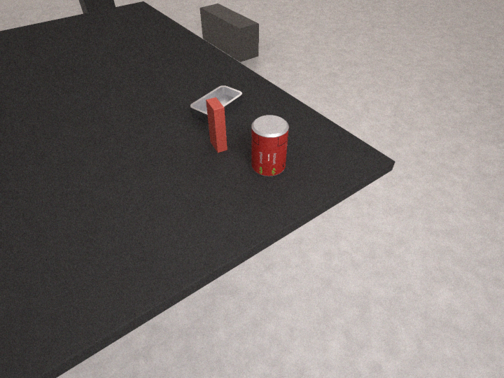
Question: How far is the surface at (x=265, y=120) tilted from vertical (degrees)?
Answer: 90°.

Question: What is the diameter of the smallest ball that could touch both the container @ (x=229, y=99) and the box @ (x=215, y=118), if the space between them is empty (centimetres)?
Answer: 6.8 centimeters.

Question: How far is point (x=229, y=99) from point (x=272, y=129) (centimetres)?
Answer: 32.2 centimeters.

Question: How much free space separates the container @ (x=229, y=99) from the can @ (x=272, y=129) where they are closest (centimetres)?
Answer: 17.3 centimeters.

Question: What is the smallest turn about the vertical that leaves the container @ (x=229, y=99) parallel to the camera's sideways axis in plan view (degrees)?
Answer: 54°.

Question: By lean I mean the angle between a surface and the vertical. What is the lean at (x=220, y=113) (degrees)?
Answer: 0°.

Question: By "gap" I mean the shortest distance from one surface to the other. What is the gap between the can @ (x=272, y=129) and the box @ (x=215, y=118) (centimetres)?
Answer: 7.2 centimeters.

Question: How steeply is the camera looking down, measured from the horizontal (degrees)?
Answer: 45°.

